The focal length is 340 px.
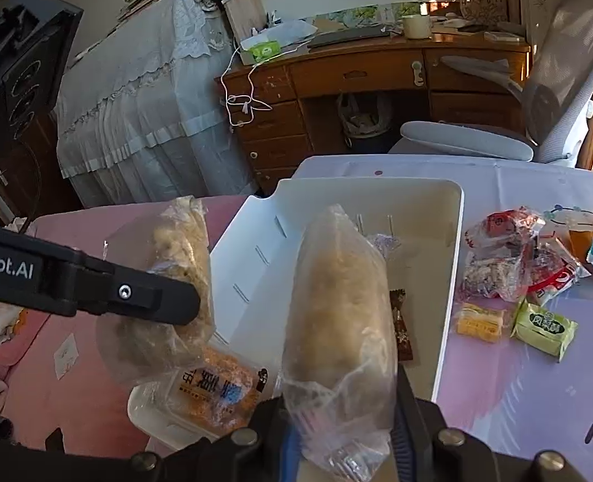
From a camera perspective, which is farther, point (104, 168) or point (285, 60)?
point (104, 168)

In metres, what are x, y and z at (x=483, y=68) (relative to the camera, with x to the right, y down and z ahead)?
(0.543, -0.561, 0.829)

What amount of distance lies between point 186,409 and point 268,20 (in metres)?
1.775

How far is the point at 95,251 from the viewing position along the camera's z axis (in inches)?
38.22

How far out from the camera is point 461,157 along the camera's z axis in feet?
1.616

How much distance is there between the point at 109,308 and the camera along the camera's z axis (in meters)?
0.114

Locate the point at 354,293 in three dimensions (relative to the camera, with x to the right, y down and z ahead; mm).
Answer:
(17, 16, 101)

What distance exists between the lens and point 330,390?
3.28 inches

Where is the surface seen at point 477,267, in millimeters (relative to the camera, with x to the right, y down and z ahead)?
(181, 23, 303)

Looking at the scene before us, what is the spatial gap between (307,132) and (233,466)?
1.372m

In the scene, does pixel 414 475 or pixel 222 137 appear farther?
pixel 222 137

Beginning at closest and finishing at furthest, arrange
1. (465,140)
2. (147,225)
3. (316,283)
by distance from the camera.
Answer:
1. (316,283)
2. (147,225)
3. (465,140)

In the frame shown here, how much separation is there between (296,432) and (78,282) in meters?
0.078

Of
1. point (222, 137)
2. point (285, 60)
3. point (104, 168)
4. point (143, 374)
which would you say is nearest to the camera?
point (143, 374)

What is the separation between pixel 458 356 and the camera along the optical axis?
271 millimetres

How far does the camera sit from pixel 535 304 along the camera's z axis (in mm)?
262

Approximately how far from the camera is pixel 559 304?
0.265 m

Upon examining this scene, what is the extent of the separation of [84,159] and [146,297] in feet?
7.348

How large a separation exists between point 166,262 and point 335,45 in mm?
1211

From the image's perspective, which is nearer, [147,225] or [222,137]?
[147,225]

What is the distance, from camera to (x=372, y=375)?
0.087m

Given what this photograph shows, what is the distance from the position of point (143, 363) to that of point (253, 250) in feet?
0.944

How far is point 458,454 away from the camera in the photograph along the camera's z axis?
5.9cm
